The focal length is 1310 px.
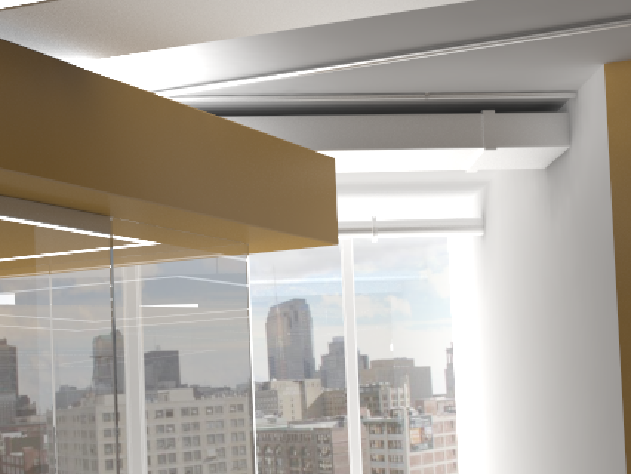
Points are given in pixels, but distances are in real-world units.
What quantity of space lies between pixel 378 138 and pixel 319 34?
205 centimetres

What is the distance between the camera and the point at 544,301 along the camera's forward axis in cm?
1213

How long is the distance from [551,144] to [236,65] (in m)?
2.88

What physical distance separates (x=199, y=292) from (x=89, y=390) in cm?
146

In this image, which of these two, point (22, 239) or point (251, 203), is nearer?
point (22, 239)

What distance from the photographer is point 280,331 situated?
57.8 ft

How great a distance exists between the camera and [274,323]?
17.6m

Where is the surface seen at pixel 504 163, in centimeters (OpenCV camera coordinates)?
(169, -65, 1170)

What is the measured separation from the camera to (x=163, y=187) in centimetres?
837

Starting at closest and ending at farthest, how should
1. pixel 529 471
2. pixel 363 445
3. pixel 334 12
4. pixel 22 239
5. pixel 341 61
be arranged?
pixel 334 12
pixel 22 239
pixel 341 61
pixel 529 471
pixel 363 445

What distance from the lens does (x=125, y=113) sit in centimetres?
808

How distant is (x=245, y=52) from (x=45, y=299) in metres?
2.44

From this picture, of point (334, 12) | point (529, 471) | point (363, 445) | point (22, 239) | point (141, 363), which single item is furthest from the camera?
point (363, 445)

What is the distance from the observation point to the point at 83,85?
7.75 metres

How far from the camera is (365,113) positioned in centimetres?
1135

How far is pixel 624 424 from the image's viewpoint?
31.3 feet

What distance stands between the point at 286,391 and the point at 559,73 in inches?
329

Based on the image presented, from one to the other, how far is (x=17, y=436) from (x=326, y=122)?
14.0 feet

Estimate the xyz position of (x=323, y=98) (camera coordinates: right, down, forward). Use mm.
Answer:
(74, -1103, 10670)

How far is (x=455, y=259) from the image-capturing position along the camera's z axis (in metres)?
17.5

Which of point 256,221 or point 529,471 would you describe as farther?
point 529,471

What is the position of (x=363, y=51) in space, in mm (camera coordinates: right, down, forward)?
(349, -1312, 9442)

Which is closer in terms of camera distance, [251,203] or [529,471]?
[251,203]
